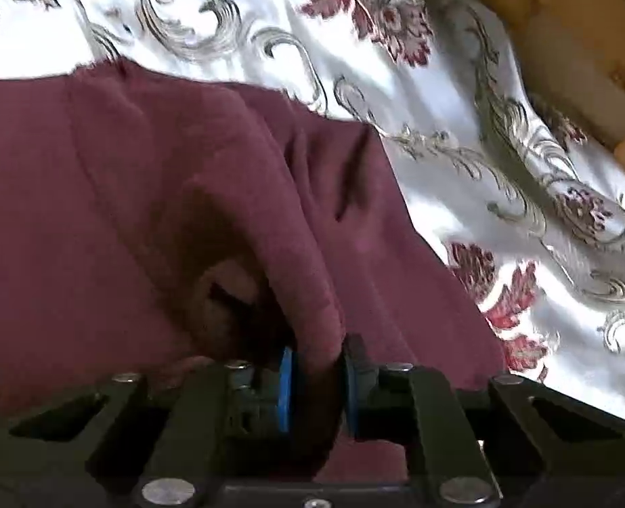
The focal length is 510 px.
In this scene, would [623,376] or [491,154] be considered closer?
[623,376]

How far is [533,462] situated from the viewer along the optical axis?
0.069 meters

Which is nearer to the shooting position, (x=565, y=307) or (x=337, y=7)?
(x=565, y=307)

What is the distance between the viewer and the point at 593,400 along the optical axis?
26.7 cm

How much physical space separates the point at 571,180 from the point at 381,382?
29.0 centimetres

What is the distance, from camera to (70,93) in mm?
251

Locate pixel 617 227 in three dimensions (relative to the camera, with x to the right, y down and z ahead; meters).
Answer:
(0.207, -0.015, 0.299)

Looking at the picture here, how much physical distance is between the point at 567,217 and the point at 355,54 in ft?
0.642

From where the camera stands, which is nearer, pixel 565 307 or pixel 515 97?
pixel 565 307

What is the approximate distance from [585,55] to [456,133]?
16.3 centimetres

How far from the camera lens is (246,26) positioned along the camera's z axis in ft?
1.049

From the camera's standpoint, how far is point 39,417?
7.9 cm

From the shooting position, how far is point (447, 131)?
374 millimetres

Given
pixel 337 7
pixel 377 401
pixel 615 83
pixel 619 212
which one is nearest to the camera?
pixel 377 401

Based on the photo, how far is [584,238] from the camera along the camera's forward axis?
1.072 ft

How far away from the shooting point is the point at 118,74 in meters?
0.272

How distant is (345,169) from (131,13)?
18.5cm

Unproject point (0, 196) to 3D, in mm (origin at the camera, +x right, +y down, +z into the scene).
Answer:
(-153, -26, 213)

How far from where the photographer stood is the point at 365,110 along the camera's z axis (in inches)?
13.28

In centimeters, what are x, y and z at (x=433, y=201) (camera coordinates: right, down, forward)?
(7.6, -3.3, 31.4)

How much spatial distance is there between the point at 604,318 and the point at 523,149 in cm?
14.4

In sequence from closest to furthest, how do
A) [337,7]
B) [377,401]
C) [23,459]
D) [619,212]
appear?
[23,459]
[377,401]
[619,212]
[337,7]

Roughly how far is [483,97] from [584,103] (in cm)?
11.5
